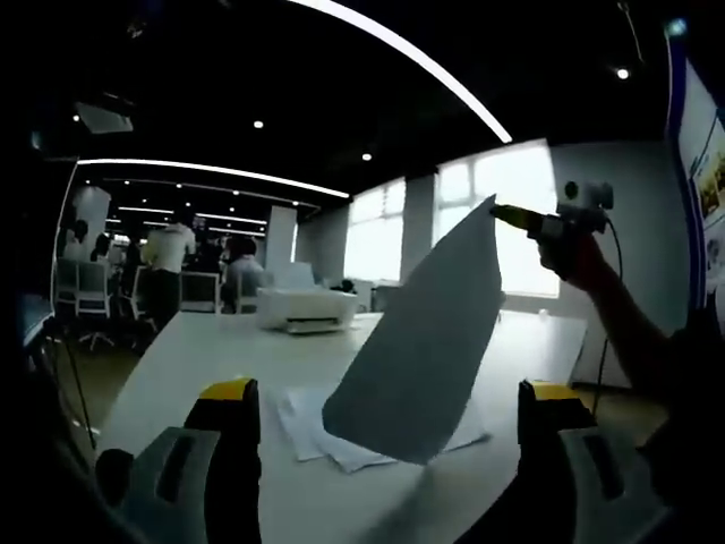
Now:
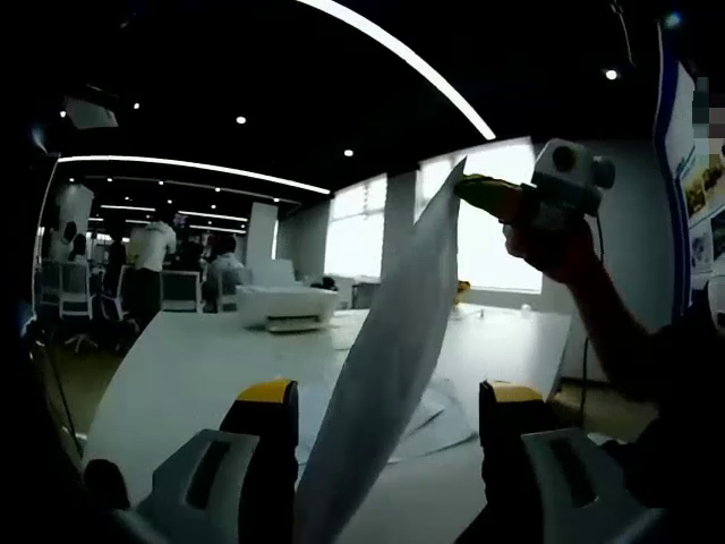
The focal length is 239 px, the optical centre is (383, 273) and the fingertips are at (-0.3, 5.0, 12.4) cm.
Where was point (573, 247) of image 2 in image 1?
[588, 259]
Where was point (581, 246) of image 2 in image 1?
[595, 258]
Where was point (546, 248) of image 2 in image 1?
[568, 261]
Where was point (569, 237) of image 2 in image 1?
[583, 251]
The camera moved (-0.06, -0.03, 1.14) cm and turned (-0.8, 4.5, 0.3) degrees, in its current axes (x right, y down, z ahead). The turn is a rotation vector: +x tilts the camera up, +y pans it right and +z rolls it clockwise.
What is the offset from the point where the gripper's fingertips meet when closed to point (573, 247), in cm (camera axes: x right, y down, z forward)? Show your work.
Same point in image 1: (588, 259)
Lens distortion: too large to triangulate
Depth ≈ 19.4 cm
Right of the camera ≈ 20.2 cm
Down from the camera ≈ -2.7 cm
Offset = (right, down, depth) - fingertips = (20.2, -2.7, 19.4) - (-0.3, 5.0, 12.4) = (20.5, -7.7, 7.0) cm
Would closing now pinch that exact spot? no
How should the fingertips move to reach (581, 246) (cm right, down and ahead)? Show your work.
Same point in image 1: (595, 258)
Lens distortion: too large to triangulate
Depth ≈ 19.1 cm
Right of the camera ≈ 21.4 cm
Down from the camera ≈ -2.9 cm
Offset = (right, down, depth) - fingertips = (21.4, -2.9, 19.1) - (-0.3, 5.0, 12.4) = (21.7, -7.9, 6.7) cm
Would closing now pinch that exact spot? no
